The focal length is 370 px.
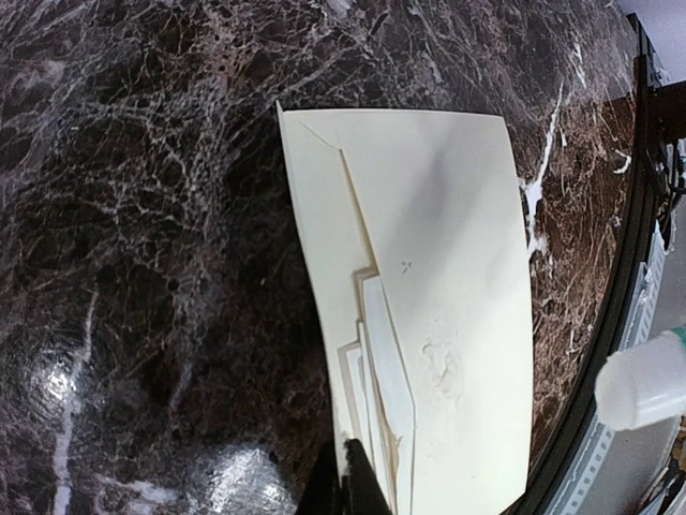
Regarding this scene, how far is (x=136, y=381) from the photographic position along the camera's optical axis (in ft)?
0.32

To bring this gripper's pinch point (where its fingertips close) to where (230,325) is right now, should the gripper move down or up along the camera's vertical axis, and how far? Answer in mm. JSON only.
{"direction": "up", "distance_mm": 34}

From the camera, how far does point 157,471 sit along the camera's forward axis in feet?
0.32

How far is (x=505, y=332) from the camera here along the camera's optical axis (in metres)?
0.16

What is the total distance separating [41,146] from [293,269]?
0.09m

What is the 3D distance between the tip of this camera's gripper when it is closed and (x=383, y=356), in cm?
4.4

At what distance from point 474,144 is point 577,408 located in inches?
7.51

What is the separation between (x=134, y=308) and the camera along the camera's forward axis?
9.6 cm

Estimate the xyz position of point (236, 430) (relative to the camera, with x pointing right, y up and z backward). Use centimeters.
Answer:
(-3.2, -5.6, -10.9)

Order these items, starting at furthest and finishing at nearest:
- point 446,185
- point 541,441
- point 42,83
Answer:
point 541,441 > point 446,185 > point 42,83

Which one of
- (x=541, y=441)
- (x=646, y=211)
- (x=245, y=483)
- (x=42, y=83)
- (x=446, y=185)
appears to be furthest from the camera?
(x=646, y=211)

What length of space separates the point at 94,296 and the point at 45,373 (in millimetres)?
30

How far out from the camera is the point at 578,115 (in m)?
0.20

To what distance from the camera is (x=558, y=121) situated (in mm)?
188

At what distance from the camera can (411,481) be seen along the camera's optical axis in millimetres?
136

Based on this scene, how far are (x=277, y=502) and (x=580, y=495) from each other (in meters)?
0.27

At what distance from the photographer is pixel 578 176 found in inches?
7.71

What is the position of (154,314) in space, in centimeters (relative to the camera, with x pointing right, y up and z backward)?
(-5.3, -1.6, -9.9)

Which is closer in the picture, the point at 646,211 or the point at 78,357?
the point at 78,357

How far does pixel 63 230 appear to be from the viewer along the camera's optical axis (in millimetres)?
87

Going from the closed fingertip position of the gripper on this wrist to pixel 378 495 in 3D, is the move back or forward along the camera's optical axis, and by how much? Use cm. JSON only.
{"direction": "back", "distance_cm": 2.8}

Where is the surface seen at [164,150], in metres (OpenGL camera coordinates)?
(-0.051, 0.033, -0.100)

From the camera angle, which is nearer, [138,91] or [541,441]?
[138,91]

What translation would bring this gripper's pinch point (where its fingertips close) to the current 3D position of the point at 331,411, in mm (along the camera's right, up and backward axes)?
(-3, 0, -31)

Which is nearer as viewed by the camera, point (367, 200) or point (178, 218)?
point (178, 218)

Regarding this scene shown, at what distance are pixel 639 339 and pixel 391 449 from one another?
0.906ft

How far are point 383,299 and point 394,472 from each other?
0.241ft
